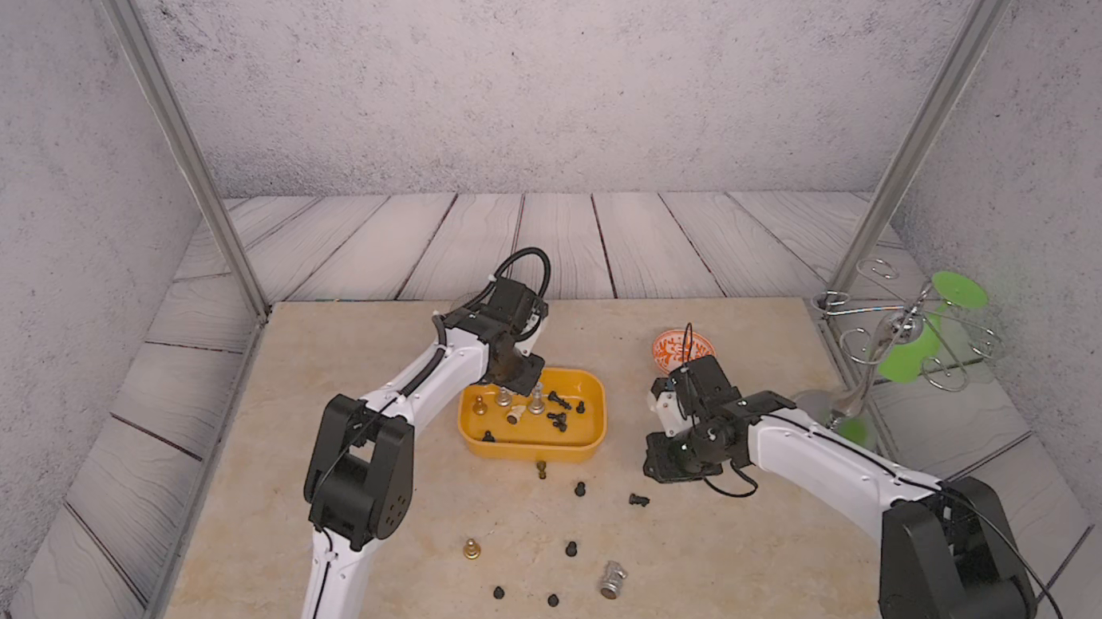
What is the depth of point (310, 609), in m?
0.62
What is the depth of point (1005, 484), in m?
0.84
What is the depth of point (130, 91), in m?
0.88
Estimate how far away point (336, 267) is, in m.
1.21
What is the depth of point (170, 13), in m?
0.85
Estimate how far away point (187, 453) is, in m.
1.01
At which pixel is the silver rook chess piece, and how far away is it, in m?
(614, 575), 0.869 m
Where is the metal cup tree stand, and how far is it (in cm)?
(918, 336), 82.1 cm
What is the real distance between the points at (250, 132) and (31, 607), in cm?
72.6
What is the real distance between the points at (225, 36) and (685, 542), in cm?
101.0
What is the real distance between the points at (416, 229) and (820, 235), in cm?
77.3
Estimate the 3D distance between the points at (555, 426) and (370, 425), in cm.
52.2
